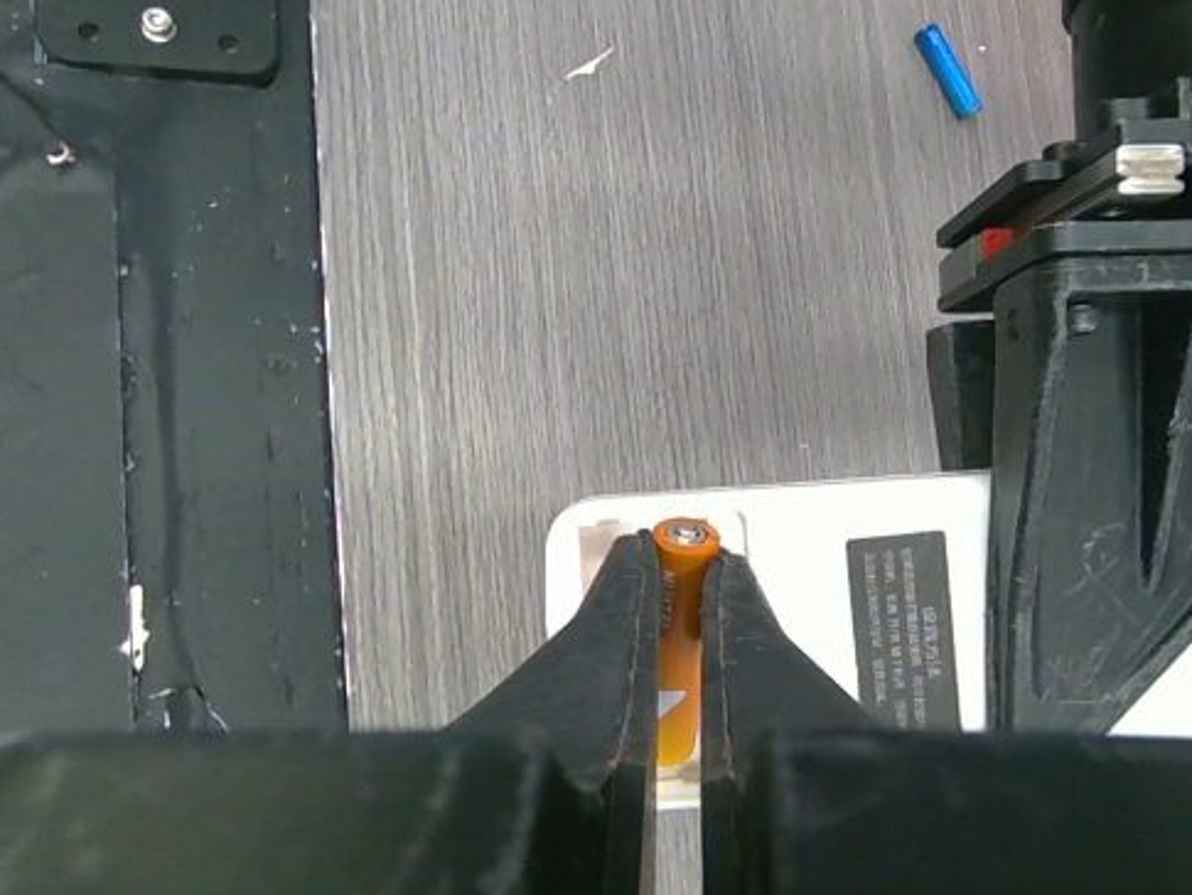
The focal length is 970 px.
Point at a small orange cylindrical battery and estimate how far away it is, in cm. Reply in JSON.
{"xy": [684, 539], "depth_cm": 13.5}
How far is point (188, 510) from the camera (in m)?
0.302
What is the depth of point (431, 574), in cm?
32.6
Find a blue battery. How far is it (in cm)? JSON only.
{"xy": [935, 47], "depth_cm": 41.7}
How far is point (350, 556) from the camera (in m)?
0.318
